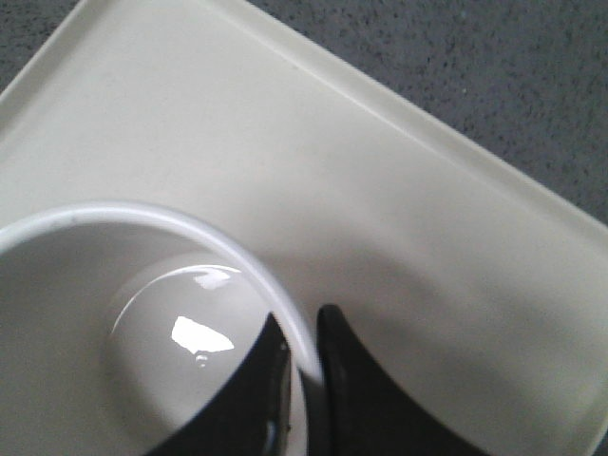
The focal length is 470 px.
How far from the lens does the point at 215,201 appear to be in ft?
0.717

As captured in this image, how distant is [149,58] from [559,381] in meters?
0.238

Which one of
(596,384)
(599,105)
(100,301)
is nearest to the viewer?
(100,301)

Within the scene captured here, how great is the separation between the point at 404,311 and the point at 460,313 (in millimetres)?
24

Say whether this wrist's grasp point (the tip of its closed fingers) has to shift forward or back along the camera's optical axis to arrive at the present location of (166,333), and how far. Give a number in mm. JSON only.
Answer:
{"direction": "forward", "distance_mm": 61}

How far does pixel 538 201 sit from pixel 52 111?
232 millimetres

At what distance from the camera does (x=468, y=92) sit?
22.5 centimetres

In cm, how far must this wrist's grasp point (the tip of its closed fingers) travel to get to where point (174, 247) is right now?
6.4

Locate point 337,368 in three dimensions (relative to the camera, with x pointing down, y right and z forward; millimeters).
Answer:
(27, 7, 84)

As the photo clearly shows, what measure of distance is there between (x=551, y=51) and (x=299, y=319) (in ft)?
0.661

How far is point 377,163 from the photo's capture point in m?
0.218

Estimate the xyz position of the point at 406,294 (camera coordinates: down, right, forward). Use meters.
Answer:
(0.034, 0.046, 0.206)

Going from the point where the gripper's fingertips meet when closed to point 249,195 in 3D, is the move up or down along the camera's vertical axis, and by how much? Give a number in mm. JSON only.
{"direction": "up", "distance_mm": 42}

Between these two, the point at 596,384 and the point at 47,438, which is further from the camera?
the point at 596,384

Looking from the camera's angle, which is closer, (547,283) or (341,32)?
(547,283)

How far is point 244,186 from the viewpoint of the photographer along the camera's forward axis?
0.219 meters

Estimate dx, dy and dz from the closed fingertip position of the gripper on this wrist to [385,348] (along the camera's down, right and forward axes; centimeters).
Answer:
(2.4, 3.3, 8.5)

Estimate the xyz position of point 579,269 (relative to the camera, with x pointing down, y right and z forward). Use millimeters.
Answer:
(23, 121, 205)

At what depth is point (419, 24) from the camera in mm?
233

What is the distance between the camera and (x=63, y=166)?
0.226 m

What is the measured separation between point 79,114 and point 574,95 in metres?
0.238

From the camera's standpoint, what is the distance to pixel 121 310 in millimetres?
176

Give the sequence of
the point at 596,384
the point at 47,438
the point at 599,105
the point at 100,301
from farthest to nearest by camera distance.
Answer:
the point at 599,105 > the point at 596,384 > the point at 100,301 > the point at 47,438

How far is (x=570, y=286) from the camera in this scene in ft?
0.669

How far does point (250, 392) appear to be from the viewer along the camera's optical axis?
7.7 centimetres

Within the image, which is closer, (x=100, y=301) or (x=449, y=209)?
(x=100, y=301)

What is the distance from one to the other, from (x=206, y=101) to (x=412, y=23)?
0.109 meters
